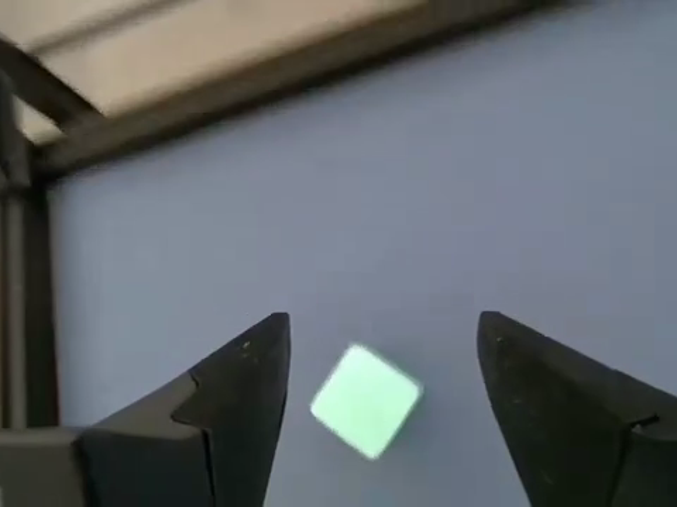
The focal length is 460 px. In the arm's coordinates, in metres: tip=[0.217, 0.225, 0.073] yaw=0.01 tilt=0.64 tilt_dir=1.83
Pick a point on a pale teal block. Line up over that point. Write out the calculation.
Pale teal block: pixel (367, 402)
Going straight down, the gripper lands at: (403, 355)
Error right in the image ≈ -0.012 m
Error up in the image ≈ -0.017 m
Image right, in the arm's axes = (cos(yaw), sin(yaw)) = (cos(0.01), sin(0.01)) = (1.000, 0.010)
Image up, in the arm's axes = (-sin(yaw), cos(yaw)) = (-0.010, 1.000)
Move = error right · image right + error up · image up = -0.012 · (1.000, 0.010) + (-0.017) · (-0.010, 1.000) = (-0.012, -0.017) m
New position = tip + move = (0.217, 0.225) + (-0.012, -0.017) = (0.205, 0.208) m
Length of the move = √((-0.012)² + (-0.017)²) = 0.021 m
Lined up before moving (within 0.02 m)? 0.021 ≥ 0.02, so no
